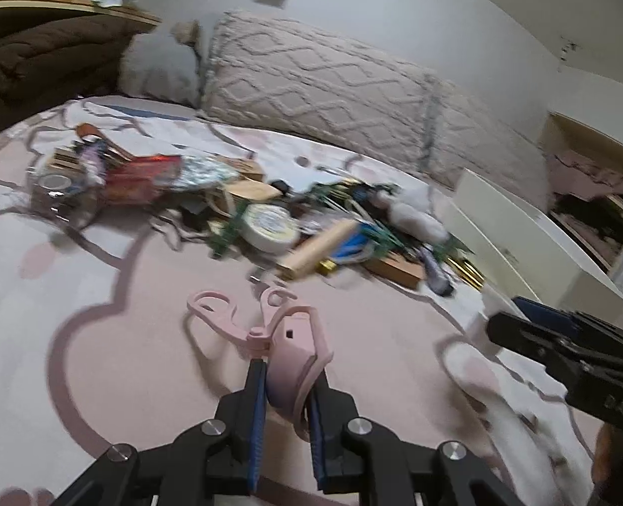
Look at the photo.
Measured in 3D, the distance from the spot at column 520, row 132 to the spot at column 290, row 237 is 128.4 centimetres.
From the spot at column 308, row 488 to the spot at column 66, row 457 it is 10.9 centimetres.
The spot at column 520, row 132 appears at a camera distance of 101.7 centimetres.
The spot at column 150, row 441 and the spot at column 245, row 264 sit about 16.7 centimetres from each other.
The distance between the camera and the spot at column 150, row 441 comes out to 10.1 centimetres.
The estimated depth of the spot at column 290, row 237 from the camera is 27.2 centimetres.
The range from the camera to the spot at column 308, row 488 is 10.8 centimetres.
